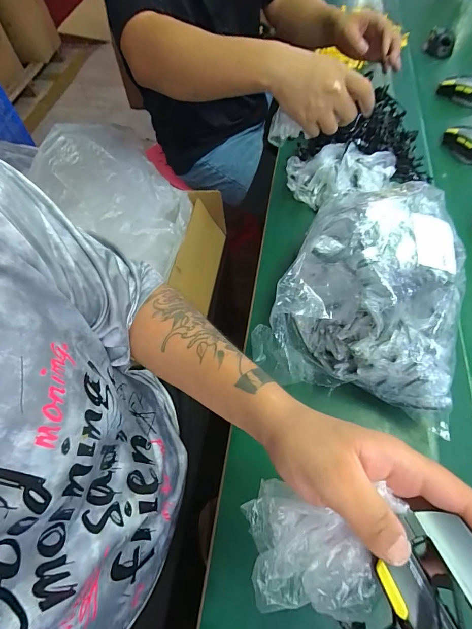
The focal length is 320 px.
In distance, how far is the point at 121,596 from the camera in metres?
0.307

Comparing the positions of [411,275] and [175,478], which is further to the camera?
[175,478]

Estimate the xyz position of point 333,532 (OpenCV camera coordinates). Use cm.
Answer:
(6.3, 14.1, 20.4)

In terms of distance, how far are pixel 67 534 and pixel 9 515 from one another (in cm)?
8.6

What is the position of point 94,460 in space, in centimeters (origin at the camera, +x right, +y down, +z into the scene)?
(-11.5, 11.9, 25.7)

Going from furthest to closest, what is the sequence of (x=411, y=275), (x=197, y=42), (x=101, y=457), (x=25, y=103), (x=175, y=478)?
(x=25, y=103) > (x=197, y=42) > (x=175, y=478) > (x=411, y=275) > (x=101, y=457)

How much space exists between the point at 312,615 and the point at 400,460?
0.250 metres

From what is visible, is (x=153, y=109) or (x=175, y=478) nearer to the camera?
(x=175, y=478)

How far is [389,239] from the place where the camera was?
35.0 centimetres

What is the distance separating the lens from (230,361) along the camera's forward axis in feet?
0.940

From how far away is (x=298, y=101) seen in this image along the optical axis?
0.442 meters

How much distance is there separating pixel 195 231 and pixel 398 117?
0.545m

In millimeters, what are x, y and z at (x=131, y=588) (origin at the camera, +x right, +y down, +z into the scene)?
(-105, 277, 320)

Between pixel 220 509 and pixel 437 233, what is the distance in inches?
16.14

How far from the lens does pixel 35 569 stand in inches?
8.61

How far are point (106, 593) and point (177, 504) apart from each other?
5.27 inches

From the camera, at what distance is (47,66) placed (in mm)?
2099

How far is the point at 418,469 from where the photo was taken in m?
0.192

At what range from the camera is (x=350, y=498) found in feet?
0.606

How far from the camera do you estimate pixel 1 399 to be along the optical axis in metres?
0.186

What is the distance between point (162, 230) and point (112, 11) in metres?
0.444

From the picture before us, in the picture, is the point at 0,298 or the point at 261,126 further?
the point at 261,126

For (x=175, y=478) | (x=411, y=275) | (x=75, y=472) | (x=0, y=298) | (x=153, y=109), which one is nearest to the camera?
(x=0, y=298)
